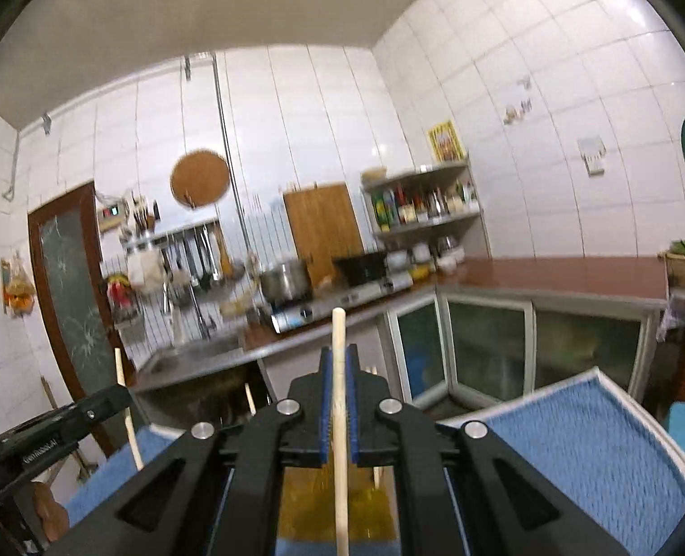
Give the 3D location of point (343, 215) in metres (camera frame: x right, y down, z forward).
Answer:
(0.009, -0.401, 1.739)

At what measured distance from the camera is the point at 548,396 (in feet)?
1.14

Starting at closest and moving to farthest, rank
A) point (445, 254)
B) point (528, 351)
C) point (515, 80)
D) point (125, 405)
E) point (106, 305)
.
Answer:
point (125, 405)
point (528, 351)
point (515, 80)
point (106, 305)
point (445, 254)

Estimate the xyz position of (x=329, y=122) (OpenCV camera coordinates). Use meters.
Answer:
(-0.089, -1.081, 1.716)

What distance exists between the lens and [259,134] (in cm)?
153.2

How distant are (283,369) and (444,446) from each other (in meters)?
1.11

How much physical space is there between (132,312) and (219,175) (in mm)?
919

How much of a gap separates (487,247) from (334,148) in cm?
119.9

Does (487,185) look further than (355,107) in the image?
No

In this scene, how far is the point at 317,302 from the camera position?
117.7 cm

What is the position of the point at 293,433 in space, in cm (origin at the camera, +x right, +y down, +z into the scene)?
(-1.4, 4.5, 7.0)

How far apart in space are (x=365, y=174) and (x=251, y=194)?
2.427 feet

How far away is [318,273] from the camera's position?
1.67m

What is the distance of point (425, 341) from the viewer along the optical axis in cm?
134.1

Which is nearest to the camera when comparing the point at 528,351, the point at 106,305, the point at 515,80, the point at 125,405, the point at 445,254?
the point at 125,405

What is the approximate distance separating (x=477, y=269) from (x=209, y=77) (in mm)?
2110

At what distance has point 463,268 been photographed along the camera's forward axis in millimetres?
1519

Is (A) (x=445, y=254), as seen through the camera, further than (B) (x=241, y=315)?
Yes

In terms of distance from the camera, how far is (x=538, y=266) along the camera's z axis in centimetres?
109.5

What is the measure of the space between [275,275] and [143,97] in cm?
157.4

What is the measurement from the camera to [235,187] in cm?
148.0

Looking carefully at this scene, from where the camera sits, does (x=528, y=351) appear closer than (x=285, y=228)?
Yes

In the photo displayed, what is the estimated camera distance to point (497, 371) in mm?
1098
